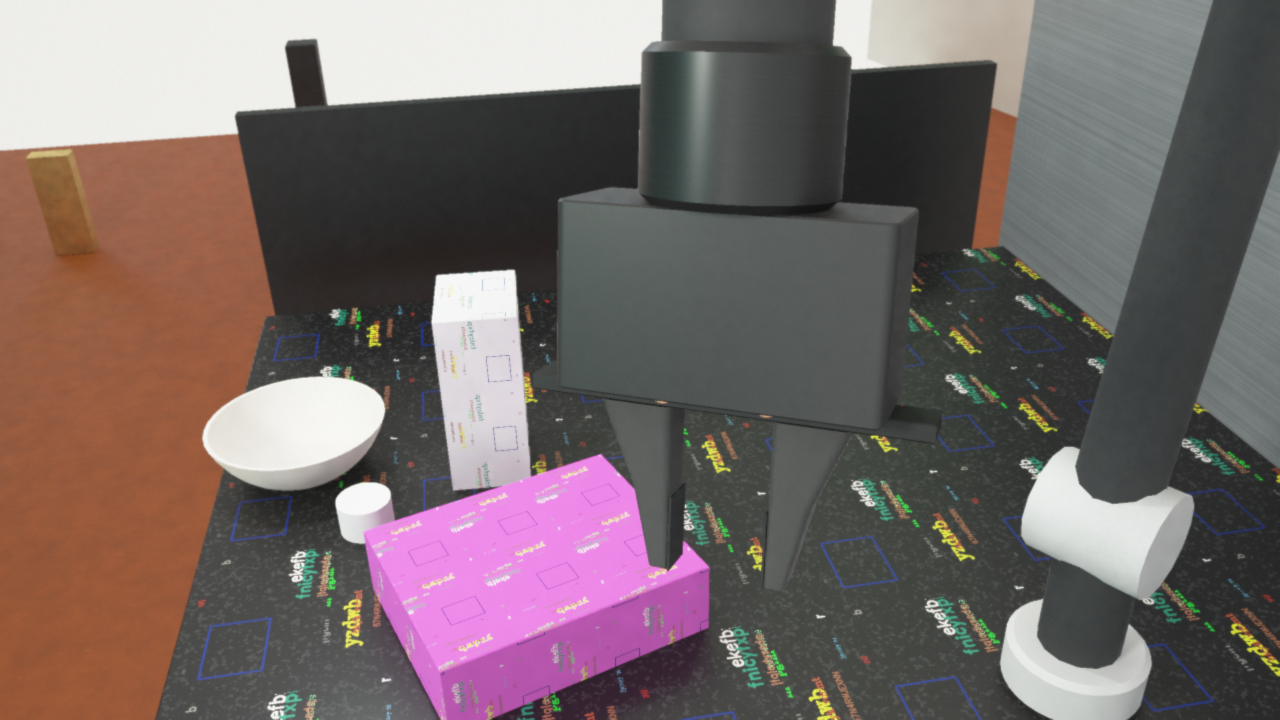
**Question:** Give the range difference of the bowl at (295, 432) relative to the box at (530, 589).
**Answer:** About 26.4 cm further away.

**Question:** Give the range difference of the cylinder at (363, 510) relative to the spot at (612, 246).
**Answer:** About 51.1 cm further away.

**Question:** Give the range difference of the spot at (399, 563) relative to the spot at (933, 416).
**Answer:** About 41.2 cm further away.

**Question:** Give the range difference of the spot at (530, 488) relative to the spot at (1215, 223).
**Answer:** About 26.0 cm further away.

**Question:** what's the real distance the cylinder at (363, 510) to the spot at (933, 416)
**Answer:** Straight line: 60.5 cm.

